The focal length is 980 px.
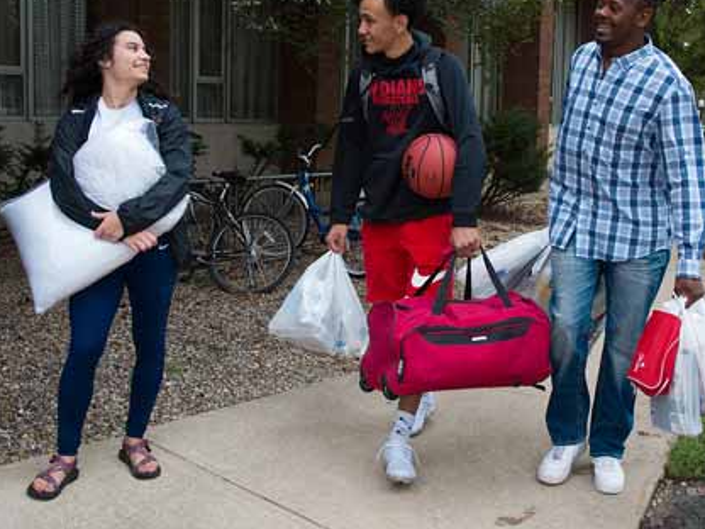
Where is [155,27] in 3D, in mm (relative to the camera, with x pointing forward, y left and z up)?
(11864, 2378, 2861)

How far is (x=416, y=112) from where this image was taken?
3.83 metres

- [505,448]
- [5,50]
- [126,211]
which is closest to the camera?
[126,211]

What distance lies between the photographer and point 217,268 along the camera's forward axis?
25.7ft

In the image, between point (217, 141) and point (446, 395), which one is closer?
point (446, 395)

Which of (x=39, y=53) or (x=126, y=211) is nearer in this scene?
(x=126, y=211)

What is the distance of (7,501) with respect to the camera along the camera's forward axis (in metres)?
3.61

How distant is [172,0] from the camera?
41.3 ft

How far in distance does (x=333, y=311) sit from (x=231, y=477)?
757mm

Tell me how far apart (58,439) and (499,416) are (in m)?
2.05

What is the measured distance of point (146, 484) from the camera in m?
3.81

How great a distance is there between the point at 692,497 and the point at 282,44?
11122 millimetres

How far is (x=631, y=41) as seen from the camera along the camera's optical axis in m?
3.56

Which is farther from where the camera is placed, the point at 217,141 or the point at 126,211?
the point at 217,141

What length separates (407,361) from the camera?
3.50 m

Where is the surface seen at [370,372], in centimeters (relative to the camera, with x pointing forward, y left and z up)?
(382, -7, -41)

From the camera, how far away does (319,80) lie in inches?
551

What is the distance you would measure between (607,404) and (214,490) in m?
1.54

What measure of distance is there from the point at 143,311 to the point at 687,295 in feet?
6.47

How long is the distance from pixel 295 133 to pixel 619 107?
10.5m

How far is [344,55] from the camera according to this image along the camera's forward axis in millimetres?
13020

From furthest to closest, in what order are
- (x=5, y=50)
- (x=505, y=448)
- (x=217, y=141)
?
(x=217, y=141), (x=5, y=50), (x=505, y=448)

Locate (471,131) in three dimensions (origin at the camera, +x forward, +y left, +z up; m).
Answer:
(3.80, -0.47, 0.52)
